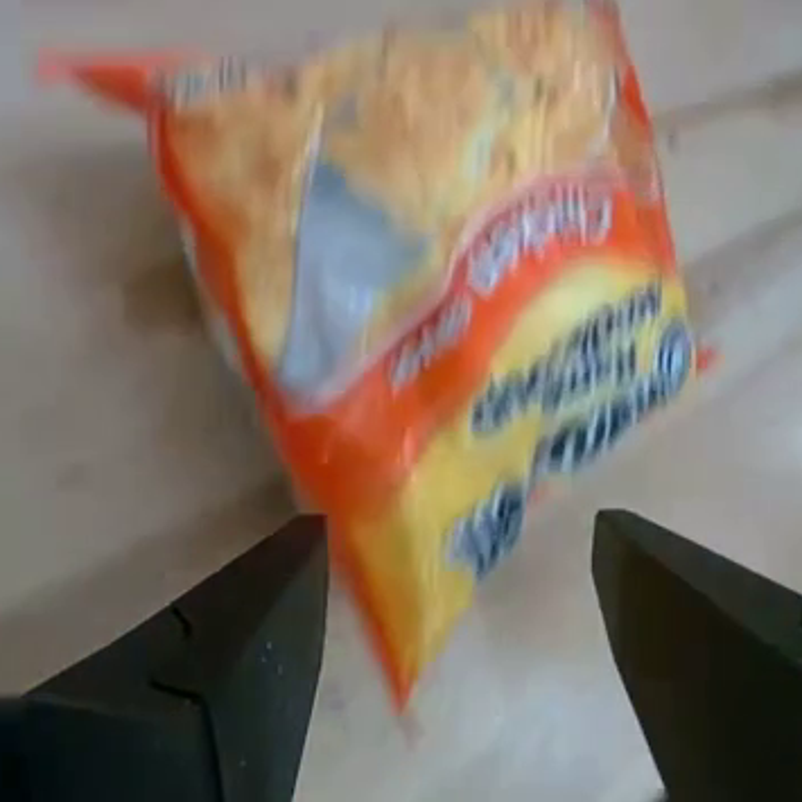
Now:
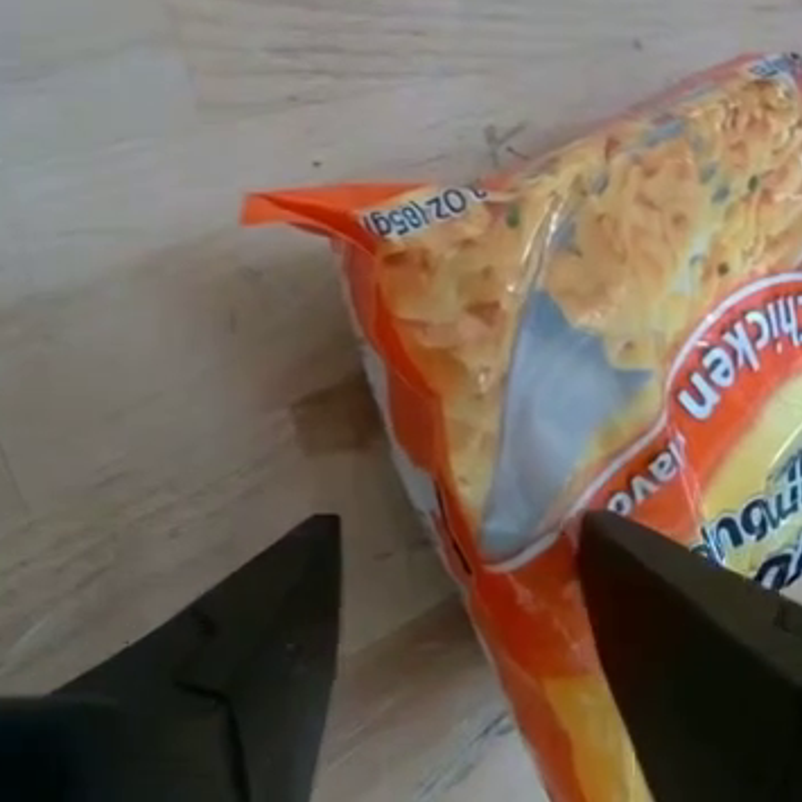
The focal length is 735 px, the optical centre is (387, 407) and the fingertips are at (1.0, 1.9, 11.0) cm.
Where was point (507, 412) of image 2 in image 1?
[298, 267]
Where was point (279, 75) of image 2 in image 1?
out of view
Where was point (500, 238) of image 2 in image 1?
[278, 105]
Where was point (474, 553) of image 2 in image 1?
[271, 394]
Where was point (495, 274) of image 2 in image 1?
[275, 137]
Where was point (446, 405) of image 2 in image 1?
[236, 252]
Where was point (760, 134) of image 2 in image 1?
[545, 45]
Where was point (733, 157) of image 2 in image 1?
[517, 62]
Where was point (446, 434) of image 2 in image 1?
[237, 278]
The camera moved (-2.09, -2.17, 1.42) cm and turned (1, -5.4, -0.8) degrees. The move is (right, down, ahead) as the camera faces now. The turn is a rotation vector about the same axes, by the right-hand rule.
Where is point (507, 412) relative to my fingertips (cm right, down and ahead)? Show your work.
Same point in image 1: (298, 267)
Lens distortion: small
Without the rotation = (298, 267) rotated by (-1, 5.4, 0.8) degrees = (370, 280)
Shift in x = 370 - 507 = -137 px
Pixels from centre = 370 - 387 = -17 px
Depth = (focal length · move right - pixels from centre · move ahead) / shift = (735 · (-2.09) - (-17) · 1.42) / (-137) = (-1536.15 - (-24.14)) / (-137) = -1512.01 / (-137) = 11.0 cm
Right of the camera = (x - centre x) · depth / focal length = (507 - 387) · 11.0 / 735 = 1.8 cm
Down from the camera = (y - centre y) · depth / focal length = (412 - 407) · 11.0 / 735 = 0.1 cm
Offset = (right, down, depth) - fingertips = (1.8, 0.1, 11.0) - (1.0, 1.9, 11.0) = (0.8, -1.8, 0.0) cm
Between the fingers? maybe
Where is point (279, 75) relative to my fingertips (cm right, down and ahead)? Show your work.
Same point in image 1: out of view, so can't triangulate
Depth by eye ≈ 12.6 cm
Right of the camera = (x - centre x) · depth / focal length = (279 - 387) · 12.6 / 735 = -1.9 cm
Down from the camera = (y - centre y) · depth / focal length = (75 - 407) · 12.6 / 735 = -5.7 cm
Offset = (right, down, depth) - fingertips = (-1.9, -5.7, 12.6) - (1.0, 1.9, 11.0) = (-2.9, -7.6, 1.6) cm
Between the fingers? no
